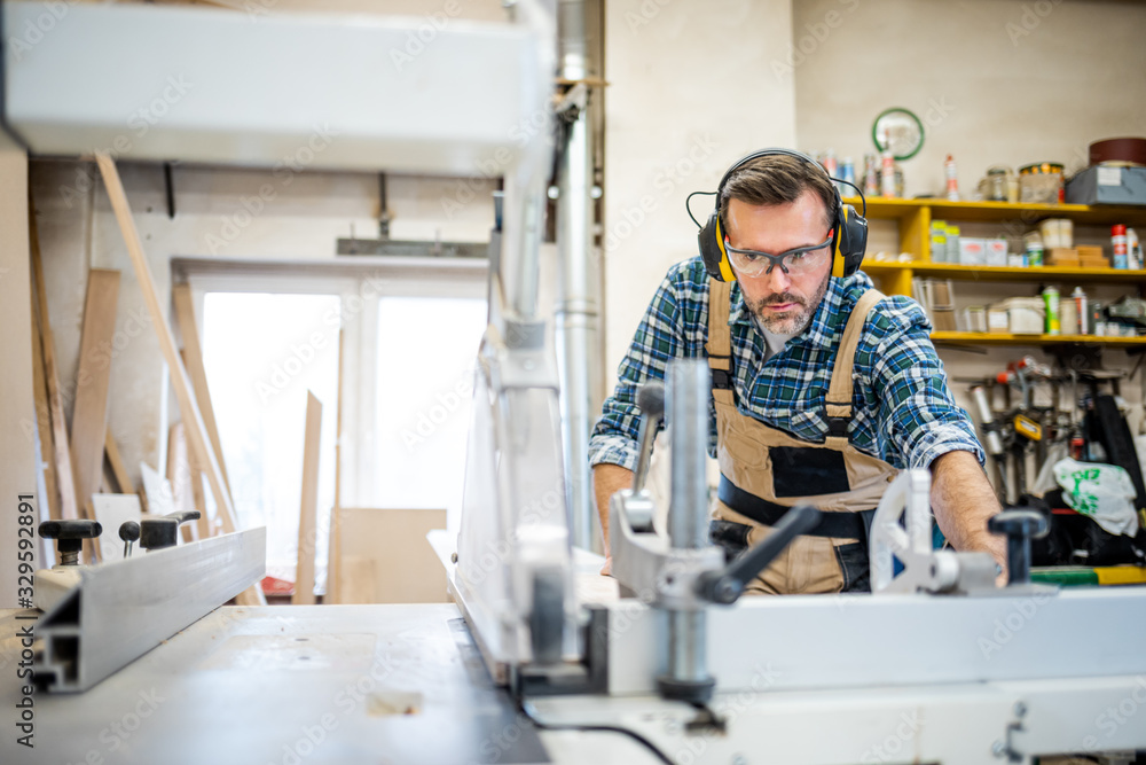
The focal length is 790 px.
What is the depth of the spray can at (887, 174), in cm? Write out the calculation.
Endpoints: (887, 150), (888, 198)
Physical span ≈ 22.7 cm
Apparent span = √((888 - 887)² + (198 - 150)²) = 48 px
Depth = focal length · physical span / apparent span = 790 · 22.7 / 48 = 373.6 cm
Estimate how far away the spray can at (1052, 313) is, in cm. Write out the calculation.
Endpoints: (1050, 285), (1054, 335)
Physical span ≈ 24.0 cm
Apparent span = √((1054 - 1050)² + (335 - 285)²) = 50 px
Depth = focal length · physical span / apparent span = 790 · 24.0 / 50 = 379.2 cm
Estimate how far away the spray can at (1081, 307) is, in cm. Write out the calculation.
Endpoints: (1078, 286), (1086, 335)
Physical span ≈ 23.8 cm
Apparent span = √((1086 - 1078)² + (335 - 286)²) = 50 px
Depth = focal length · physical span / apparent span = 790 · 23.8 / 50 = 376.0 cm
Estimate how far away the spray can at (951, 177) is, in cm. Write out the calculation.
Endpoints: (948, 154), (953, 201)
Physical span ≈ 22.7 cm
Apparent span = √((953 - 948)² + (201 - 154)²) = 47 px
Depth = focal length · physical span / apparent span = 790 · 22.7 / 47 = 381.6 cm
